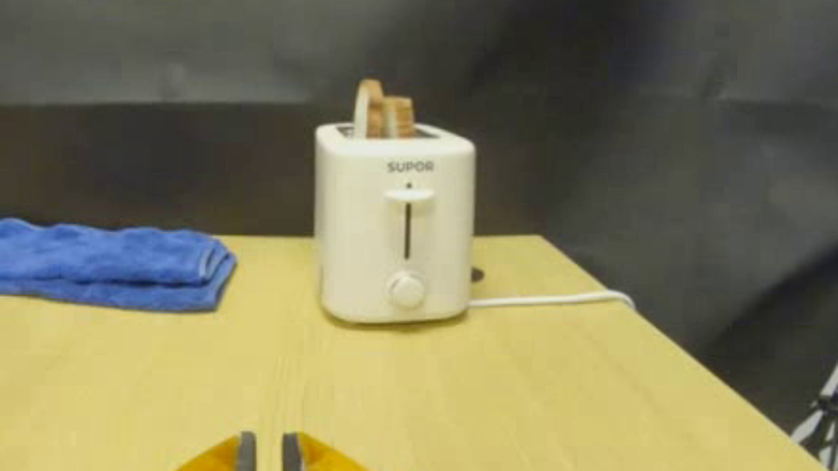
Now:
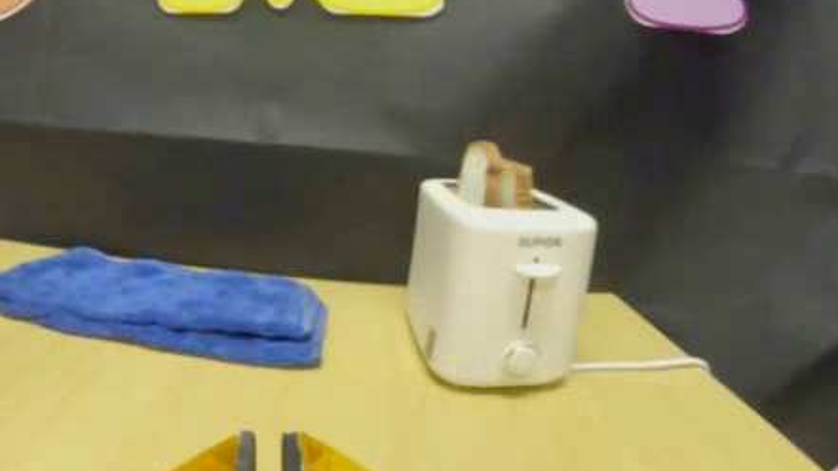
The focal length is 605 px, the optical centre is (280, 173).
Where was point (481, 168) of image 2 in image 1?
[365, 105]
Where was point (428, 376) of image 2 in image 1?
[322, 315]
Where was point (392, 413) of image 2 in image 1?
[285, 353]
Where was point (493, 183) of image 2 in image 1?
[375, 118]
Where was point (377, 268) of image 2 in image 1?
[293, 222]
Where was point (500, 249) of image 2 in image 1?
[371, 177]
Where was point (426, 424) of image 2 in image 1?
[317, 364]
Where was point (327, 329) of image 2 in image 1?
[232, 277]
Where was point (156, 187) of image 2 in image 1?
[73, 156]
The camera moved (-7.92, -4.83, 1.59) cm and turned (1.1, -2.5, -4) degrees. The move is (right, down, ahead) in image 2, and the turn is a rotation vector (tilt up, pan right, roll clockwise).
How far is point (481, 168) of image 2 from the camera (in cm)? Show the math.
Same point in image 1: (365, 105)
Lens distortion: too large to triangulate
Depth: about 55.1 cm
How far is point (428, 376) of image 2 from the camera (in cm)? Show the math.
Same point in image 1: (322, 315)
Lens distortion: too large to triangulate
Depth: about 49.6 cm
